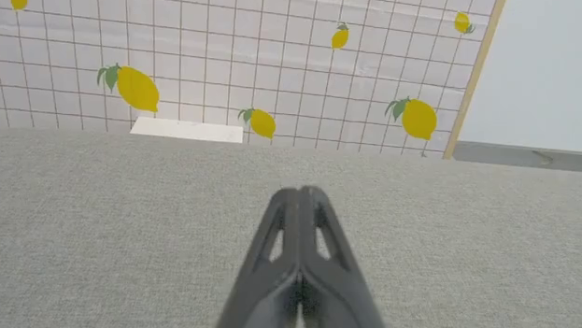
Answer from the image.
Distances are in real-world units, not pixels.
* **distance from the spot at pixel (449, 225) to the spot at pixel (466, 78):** 686mm.
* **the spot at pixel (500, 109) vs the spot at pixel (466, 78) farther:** The spot at pixel (500, 109).
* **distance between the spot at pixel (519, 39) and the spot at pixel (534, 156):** 358mm.
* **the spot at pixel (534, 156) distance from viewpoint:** 1291mm.
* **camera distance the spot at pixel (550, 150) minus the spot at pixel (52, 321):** 1062mm.
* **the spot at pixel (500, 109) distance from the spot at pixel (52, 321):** 1190mm.
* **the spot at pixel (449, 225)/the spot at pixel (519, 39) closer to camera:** The spot at pixel (449, 225).
